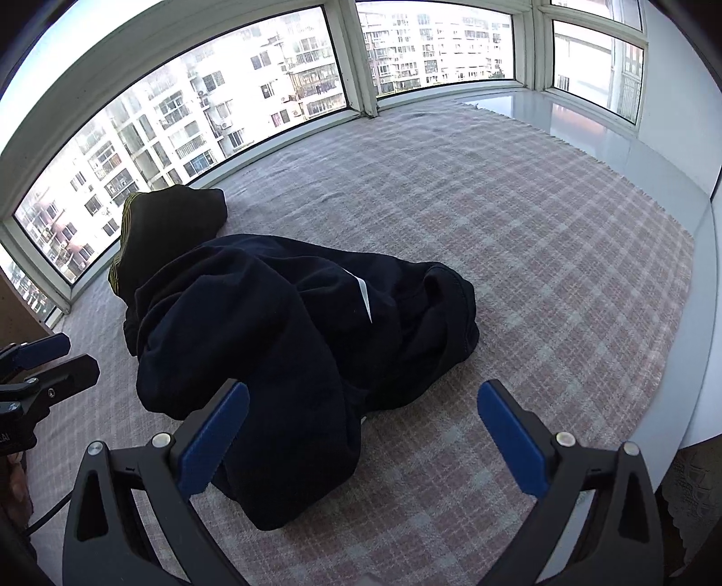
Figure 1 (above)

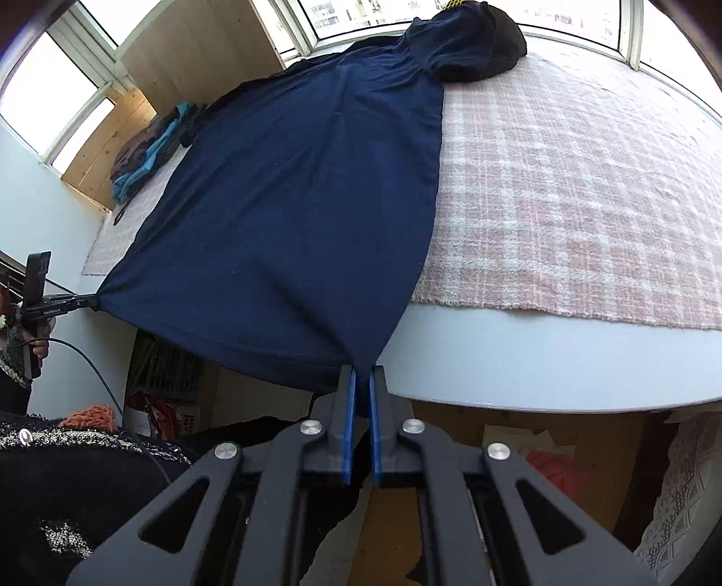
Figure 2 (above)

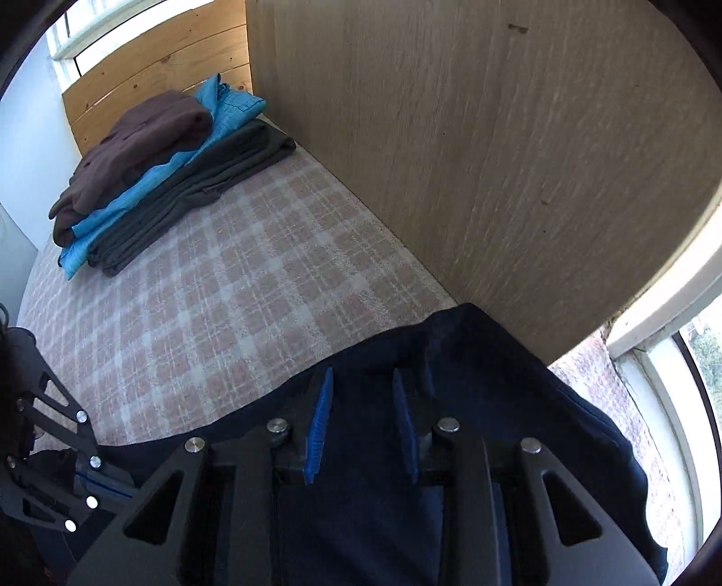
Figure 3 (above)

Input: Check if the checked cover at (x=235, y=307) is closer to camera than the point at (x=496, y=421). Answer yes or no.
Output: No
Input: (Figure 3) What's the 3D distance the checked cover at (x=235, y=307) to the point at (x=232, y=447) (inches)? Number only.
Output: 4.9
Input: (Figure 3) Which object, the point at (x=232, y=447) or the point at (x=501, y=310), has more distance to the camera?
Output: point at (x=501, y=310)
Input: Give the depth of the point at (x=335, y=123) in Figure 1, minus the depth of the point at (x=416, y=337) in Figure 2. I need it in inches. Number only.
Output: 13.0
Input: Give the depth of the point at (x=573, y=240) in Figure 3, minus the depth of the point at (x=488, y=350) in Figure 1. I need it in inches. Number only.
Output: -4.7
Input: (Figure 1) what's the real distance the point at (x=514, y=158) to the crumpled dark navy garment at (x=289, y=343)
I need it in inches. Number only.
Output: 17.1
